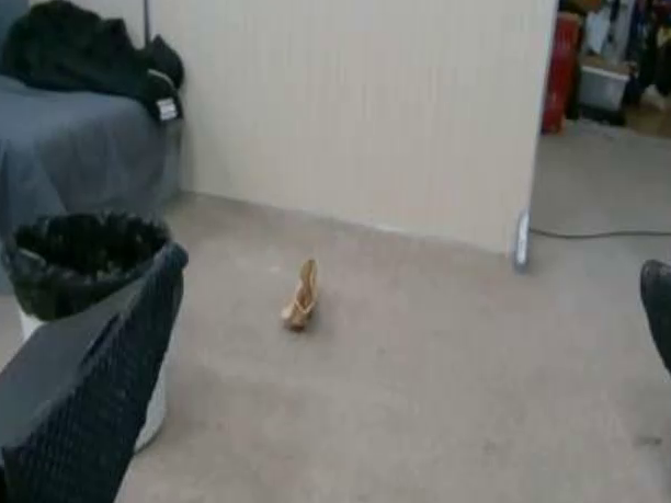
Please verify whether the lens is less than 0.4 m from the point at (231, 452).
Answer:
no
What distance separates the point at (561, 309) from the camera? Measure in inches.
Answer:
56.2 in
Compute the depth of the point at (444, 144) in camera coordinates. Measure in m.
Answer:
1.722 m
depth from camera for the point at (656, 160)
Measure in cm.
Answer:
326.2 cm
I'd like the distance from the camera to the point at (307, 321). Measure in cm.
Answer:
127.7 cm
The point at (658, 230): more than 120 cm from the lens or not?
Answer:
yes
